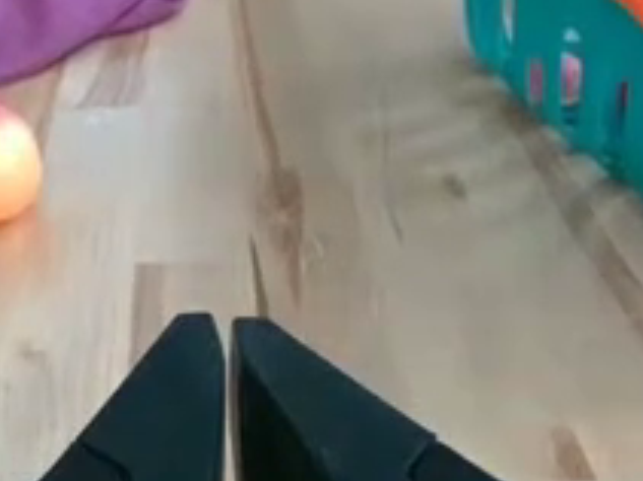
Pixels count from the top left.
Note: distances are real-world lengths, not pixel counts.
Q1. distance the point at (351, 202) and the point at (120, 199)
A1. approximately 9.4 cm

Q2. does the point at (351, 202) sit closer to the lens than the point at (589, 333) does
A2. no

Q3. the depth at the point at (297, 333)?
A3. approximately 33.8 cm

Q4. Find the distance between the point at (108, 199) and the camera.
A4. approximately 40.2 cm

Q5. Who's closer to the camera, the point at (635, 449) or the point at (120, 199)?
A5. the point at (635, 449)

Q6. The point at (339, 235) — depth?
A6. approximately 38.6 cm

